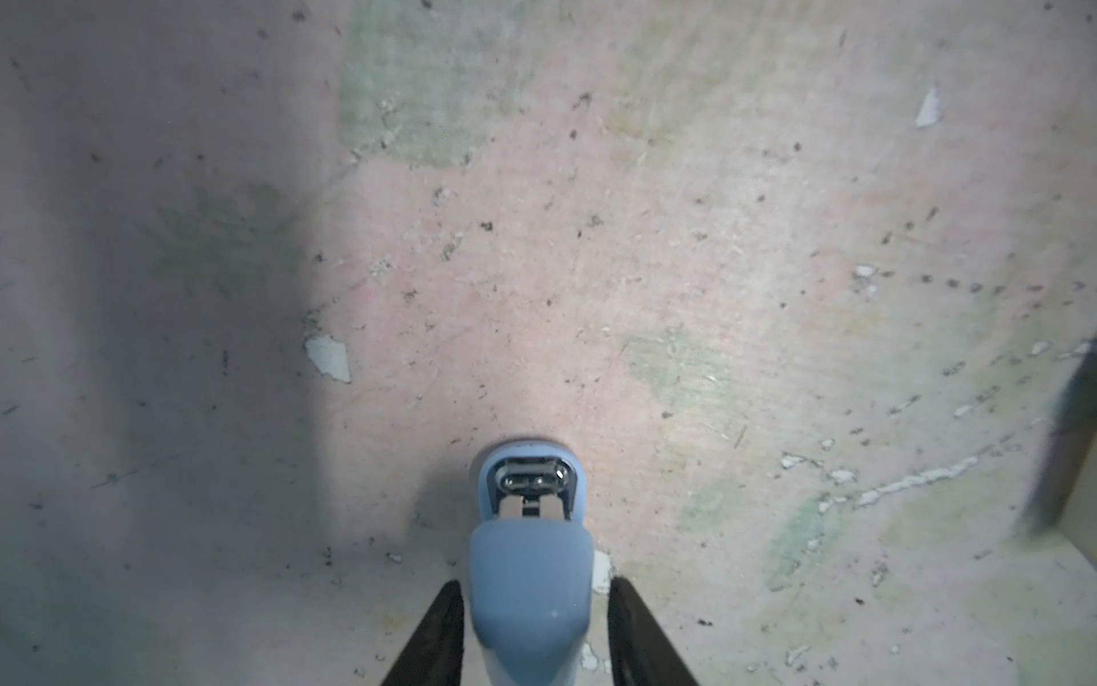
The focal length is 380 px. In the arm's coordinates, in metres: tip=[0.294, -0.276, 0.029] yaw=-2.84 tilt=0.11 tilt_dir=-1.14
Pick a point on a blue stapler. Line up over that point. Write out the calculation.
Blue stapler: at (532, 594)
Where the gripper would land: (530, 597)
Offset right in the picture ≈ 0.000 m
Offset up in the picture ≈ 0.014 m
Picture right, in the arm's axes = (cos(yaw), sin(yaw)) = (cos(-2.84), sin(-2.84)) = (-0.955, -0.297)
Picture up, in the arm's axes = (-sin(yaw), cos(yaw)) = (0.297, -0.955)
Move = offset right · picture right + offset up · picture up = 0.000 · (-0.955, -0.297) + 0.014 · (0.297, -0.955) = (0.004, -0.013) m
Target = tip + move = (0.294, -0.276) + (0.004, -0.013) = (0.298, -0.289) m
Length of the move = √(0.004² + (-0.013)²) = 0.014 m
Lined up to begin with (within 0.02 m)? 0.014 < 0.02, so yes
